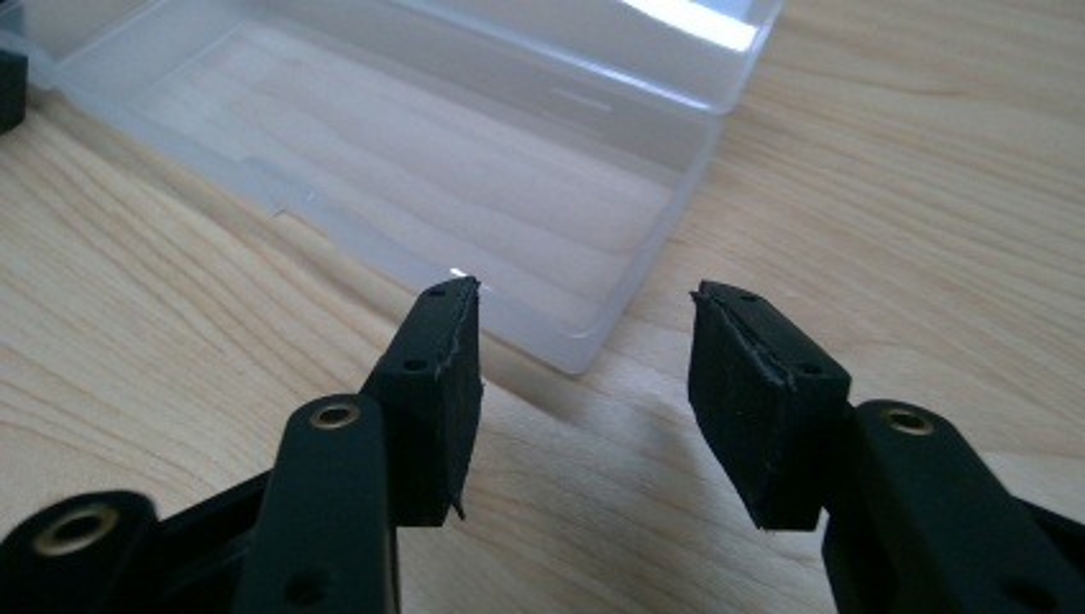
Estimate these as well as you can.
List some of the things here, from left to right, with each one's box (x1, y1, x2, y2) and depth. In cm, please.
clear plastic box: [0, 0, 783, 374]; 16.0 cm
black plastic part: [0, 491, 159, 614]; 5.9 cm
black plastic part: [230, 394, 399, 614]; 5.9 cm
black plastic part: [361, 276, 484, 527]; 8.3 cm
black plastic part: [688, 281, 852, 530]; 8.6 cm
black plastic part: [824, 402, 1085, 614]; 6.1 cm

